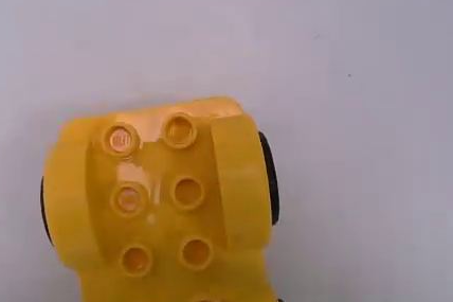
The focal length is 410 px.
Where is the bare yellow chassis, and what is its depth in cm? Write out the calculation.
Location: (171, 282)
Endpoints: (79, 286), (264, 261)
Size in pixels = √((264 - 79)² + (286 - 261)²) = 187 px
Actual size ≈ 4.9 cm
Distance = focal length × actual size / size in pixels = 410 × 4.9 / 187 = 10.7 cm
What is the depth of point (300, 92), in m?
0.13
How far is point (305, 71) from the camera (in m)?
0.13
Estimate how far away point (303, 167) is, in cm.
12.9
